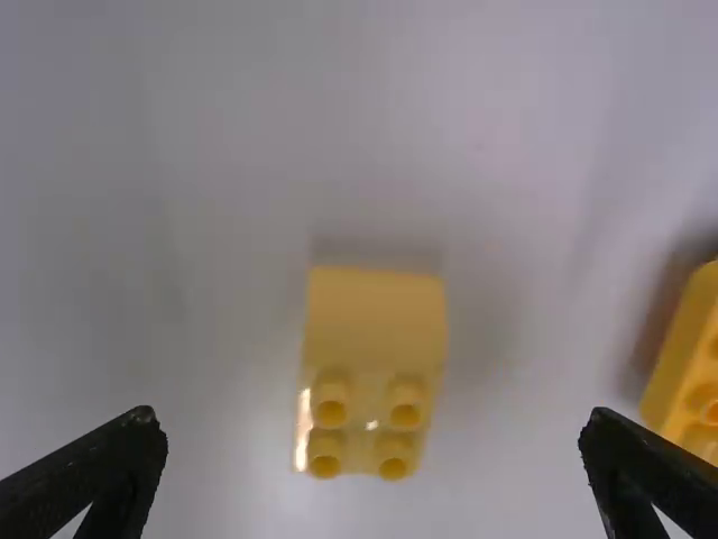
Tell me the width of the block at pixel 375,330 in the real world. In m, please. Number only.
0.030
How long is the block at pixel 375,330 please, in m? Number only.
0.045
Please tell me the depth of the block at pixel 375,330 as seen from the camera. In m, please. Number only.
0.092
